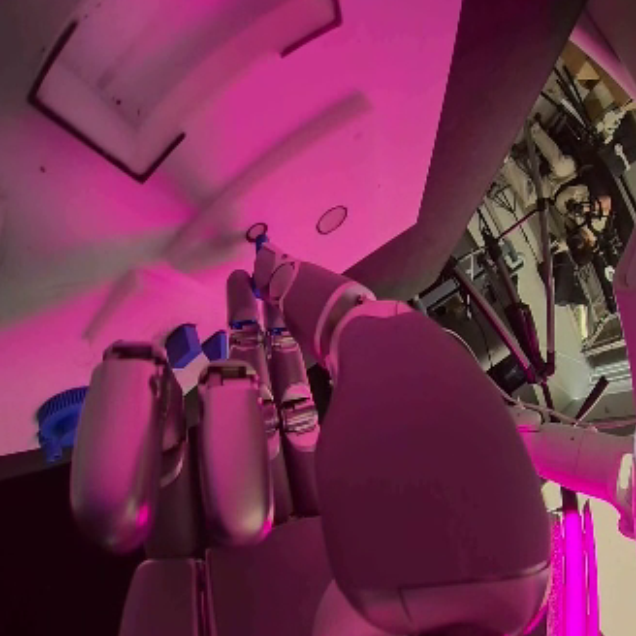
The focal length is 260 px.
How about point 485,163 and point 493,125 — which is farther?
point 485,163

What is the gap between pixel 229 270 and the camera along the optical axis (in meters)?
0.151

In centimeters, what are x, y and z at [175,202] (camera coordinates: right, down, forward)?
(-5.9, -3.9, 9.8)

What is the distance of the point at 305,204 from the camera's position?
0.464 feet

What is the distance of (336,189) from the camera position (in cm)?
14.5

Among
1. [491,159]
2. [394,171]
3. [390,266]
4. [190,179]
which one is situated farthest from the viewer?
[390,266]

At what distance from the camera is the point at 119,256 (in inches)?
3.91

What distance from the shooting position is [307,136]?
0.105m

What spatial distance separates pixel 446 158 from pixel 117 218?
0.211 m

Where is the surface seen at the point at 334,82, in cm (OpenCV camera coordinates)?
(0.5, -7.5, 9.0)

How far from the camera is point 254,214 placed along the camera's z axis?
126 millimetres

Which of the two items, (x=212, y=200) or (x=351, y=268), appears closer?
(x=212, y=200)

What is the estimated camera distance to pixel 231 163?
0.326 ft

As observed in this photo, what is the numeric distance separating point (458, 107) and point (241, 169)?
0.134m

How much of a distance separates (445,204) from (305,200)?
0.621 feet

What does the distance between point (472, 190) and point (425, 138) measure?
15.1 cm

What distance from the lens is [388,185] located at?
17.1 cm

